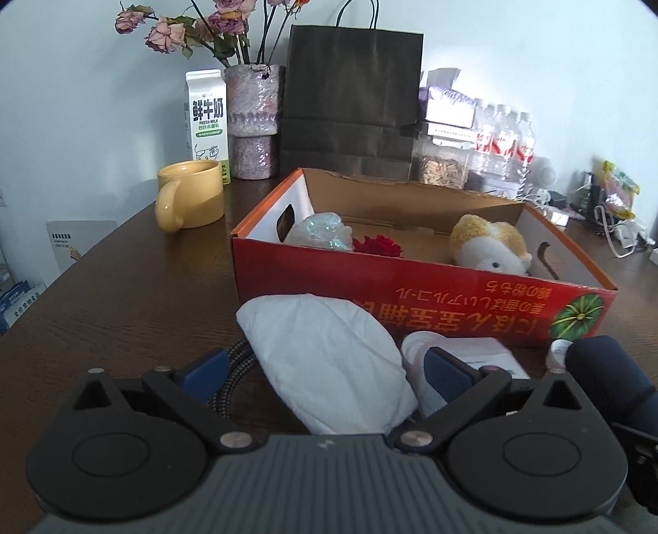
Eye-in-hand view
Find the distance between the yellow-and-white plush toy at [490, 243] and the yellow mug at [193, 197]. Use m. Roughly is fine. Answer in JSON.
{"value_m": 0.35}
What distance separates the yellow mug at [193, 197] from the camera (m)? Roughly is fine. Answer in JSON.
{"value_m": 0.37}
Now determine: the spot at pixel [188, 341] or the white soft pouch at [329, 362], which is farther from the camera? Answer in JSON.
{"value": "spot at pixel [188, 341]"}
Pick the nearer of the box at [411, 299] and the spot at pixel [526, 157]. Answer in JSON.
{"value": "box at [411, 299]"}
